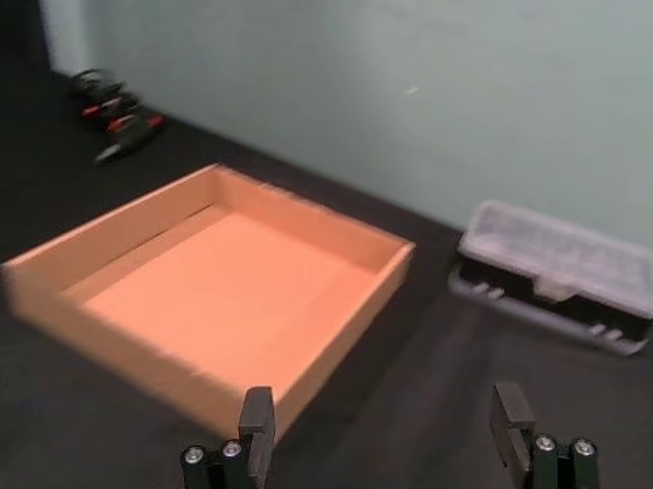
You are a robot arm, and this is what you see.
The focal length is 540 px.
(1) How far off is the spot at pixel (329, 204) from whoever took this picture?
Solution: Approx. 54 centimetres.
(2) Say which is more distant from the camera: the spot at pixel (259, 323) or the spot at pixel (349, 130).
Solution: The spot at pixel (349, 130).
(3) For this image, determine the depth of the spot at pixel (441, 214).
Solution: Approx. 85 centimetres.
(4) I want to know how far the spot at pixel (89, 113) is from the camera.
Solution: Approx. 59 centimetres.
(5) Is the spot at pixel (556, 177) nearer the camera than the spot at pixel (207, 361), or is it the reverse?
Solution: The spot at pixel (207, 361).
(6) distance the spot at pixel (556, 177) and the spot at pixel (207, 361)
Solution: Approx. 58 centimetres.
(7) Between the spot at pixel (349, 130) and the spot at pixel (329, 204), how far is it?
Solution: Approx. 37 centimetres.
